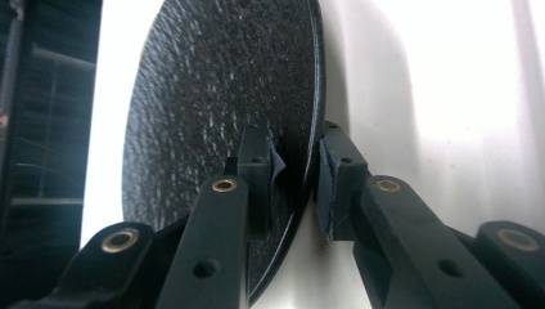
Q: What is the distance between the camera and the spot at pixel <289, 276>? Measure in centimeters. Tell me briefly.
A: Along the camera's viewing axis, the spot at pixel <289, 276> is 12.9 cm out.
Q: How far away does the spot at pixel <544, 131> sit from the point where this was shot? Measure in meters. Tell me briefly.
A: From the viewpoint of this photo, the spot at pixel <544, 131> is 0.072 m away.
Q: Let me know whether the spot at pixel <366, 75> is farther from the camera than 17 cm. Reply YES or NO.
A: NO
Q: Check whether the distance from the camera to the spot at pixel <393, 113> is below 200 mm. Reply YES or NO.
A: YES
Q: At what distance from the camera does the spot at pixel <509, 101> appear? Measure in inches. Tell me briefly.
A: From the lens, the spot at pixel <509, 101> is about 3.1 in away.
